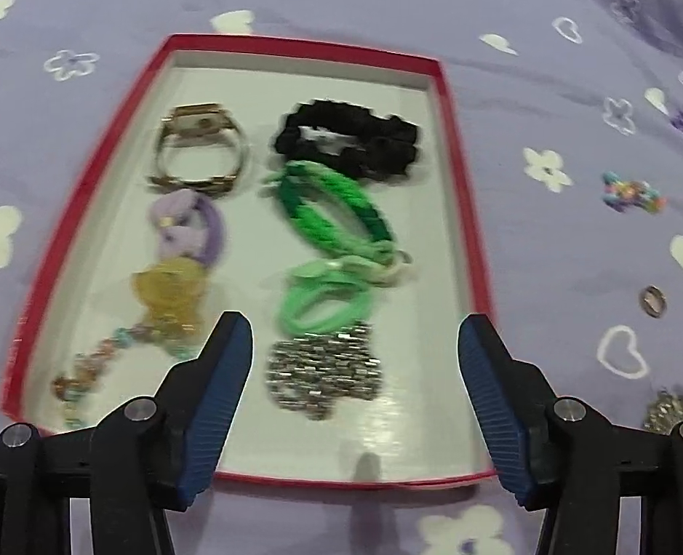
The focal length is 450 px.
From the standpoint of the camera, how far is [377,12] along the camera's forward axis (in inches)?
13.78

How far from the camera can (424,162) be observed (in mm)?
283

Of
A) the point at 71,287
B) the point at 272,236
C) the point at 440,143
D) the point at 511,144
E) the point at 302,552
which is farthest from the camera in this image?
the point at 511,144

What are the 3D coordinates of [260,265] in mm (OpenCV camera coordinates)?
(-42, -6, 231)

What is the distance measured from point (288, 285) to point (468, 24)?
0.316 meters

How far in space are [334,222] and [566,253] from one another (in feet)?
0.500

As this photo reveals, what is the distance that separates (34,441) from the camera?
2.70 inches

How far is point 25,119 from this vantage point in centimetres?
23.7

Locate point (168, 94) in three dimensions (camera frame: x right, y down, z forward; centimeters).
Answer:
(-12.6, -12.7, 28.6)

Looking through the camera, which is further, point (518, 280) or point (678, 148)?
point (678, 148)

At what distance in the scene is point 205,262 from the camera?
22.2cm

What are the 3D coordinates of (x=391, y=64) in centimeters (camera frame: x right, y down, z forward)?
(3.7, -15.8, 30.7)

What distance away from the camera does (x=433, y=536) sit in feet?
0.518

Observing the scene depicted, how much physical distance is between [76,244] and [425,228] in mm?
194

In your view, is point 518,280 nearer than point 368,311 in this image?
No

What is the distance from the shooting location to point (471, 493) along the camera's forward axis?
0.176 meters

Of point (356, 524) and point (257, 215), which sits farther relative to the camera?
point (257, 215)

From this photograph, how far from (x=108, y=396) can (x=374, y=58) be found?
282 mm

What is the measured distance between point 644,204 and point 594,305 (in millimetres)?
131

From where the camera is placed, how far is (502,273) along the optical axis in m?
0.249

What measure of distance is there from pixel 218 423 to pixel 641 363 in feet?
0.828

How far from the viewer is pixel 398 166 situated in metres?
0.261

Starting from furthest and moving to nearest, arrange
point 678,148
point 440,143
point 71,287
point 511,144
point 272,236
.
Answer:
point 678,148, point 511,144, point 440,143, point 272,236, point 71,287
